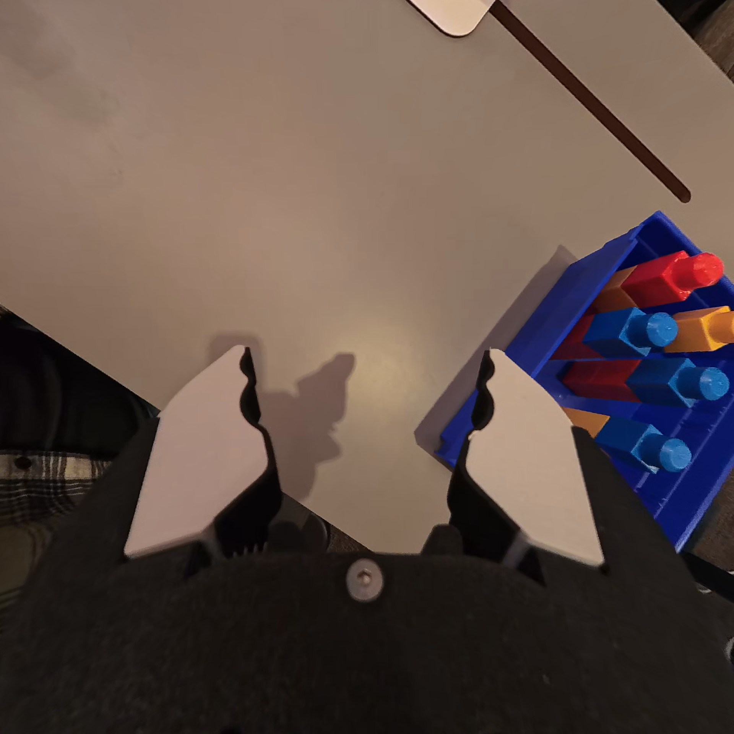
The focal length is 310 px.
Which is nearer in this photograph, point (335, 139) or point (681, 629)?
point (681, 629)

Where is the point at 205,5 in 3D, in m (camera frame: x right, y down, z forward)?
(-0.165, -0.369, 0.314)

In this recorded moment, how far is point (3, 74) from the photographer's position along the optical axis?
0.29m

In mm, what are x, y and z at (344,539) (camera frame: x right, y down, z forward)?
(-80, 620, 1103)

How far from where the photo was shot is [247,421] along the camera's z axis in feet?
0.28

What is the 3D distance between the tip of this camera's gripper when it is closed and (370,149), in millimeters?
303

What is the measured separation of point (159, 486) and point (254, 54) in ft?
1.45

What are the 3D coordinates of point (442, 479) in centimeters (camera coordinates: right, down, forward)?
(8.7, 13.0, 35.5)

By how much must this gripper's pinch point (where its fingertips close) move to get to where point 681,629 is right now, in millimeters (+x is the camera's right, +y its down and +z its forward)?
(49, 50, -96)

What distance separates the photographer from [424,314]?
0.35m

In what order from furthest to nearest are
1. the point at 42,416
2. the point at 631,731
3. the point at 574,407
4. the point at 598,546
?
the point at 574,407 → the point at 42,416 → the point at 598,546 → the point at 631,731

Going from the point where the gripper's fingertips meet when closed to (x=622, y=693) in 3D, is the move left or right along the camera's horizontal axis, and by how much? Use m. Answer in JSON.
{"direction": "right", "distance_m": 0.032}

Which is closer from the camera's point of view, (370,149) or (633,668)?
(633,668)

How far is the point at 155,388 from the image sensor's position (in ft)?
1.02

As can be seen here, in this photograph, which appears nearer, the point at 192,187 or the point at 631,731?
the point at 631,731

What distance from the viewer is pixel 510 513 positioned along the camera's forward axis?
63 mm

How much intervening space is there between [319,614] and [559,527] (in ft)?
0.16

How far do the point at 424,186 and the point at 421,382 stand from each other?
0.730ft

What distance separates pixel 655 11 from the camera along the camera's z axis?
0.39m

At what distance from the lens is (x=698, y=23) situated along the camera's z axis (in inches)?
49.34

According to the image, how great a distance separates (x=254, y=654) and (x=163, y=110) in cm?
44.2

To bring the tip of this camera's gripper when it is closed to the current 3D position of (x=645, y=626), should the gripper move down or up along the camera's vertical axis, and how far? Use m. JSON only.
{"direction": "down", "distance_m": 0.050}

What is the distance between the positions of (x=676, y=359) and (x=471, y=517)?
32.2 centimetres

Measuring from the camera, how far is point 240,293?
0.32 metres

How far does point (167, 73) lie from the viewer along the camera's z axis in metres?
0.31

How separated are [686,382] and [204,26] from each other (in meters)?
0.56

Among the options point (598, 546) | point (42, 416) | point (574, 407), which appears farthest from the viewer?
point (574, 407)
